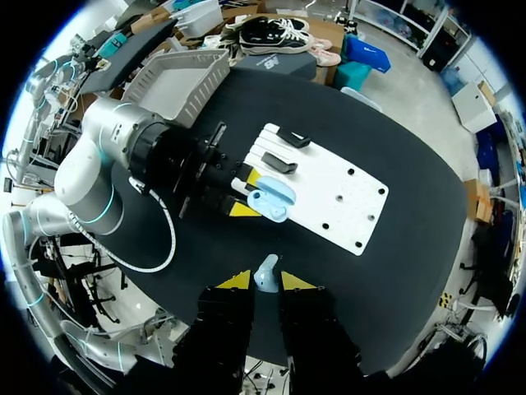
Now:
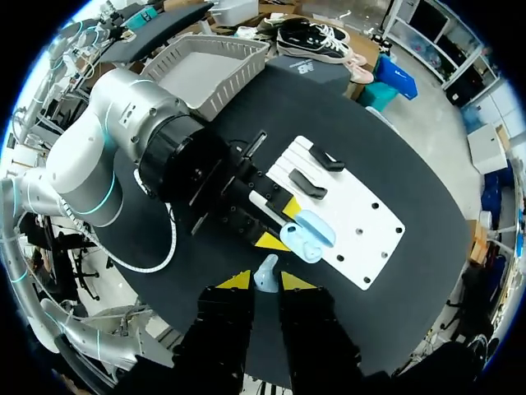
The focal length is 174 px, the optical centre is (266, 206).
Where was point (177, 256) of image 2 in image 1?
[178, 253]
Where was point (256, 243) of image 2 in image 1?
[230, 213]
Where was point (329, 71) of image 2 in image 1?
[294, 61]
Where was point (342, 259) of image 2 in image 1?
[327, 227]
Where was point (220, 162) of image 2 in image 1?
[191, 154]
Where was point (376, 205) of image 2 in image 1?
[352, 170]
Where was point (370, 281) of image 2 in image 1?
[362, 245]
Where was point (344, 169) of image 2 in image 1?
[311, 143]
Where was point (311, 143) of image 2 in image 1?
[278, 127]
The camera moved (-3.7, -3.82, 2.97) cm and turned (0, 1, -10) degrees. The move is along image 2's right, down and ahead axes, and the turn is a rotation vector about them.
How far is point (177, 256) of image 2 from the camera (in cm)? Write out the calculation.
Match in image 1: (178, 253)
Lens distortion: too large to triangulate
Estimated depth ≈ 32.0 cm
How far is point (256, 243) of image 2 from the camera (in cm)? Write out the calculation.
Match in image 1: (230, 213)
Lens distortion: small
With the camera's turn undone = (230, 213) rotated by (0, -1, 10) degrees = (226, 206)
Shift in y = 206 − 243 = -37 px
Pixels from centre = 206 − 206 = 0 px
Depth = (focal length × move down − pixels from centre × move ahead) ÷ shift = (174 × (-3.82) − 0 × 2.97) ÷ (-37) = (-664.68 − 0) ÷ (-37) = -664.68 ÷ (-37) = 18.0 cm
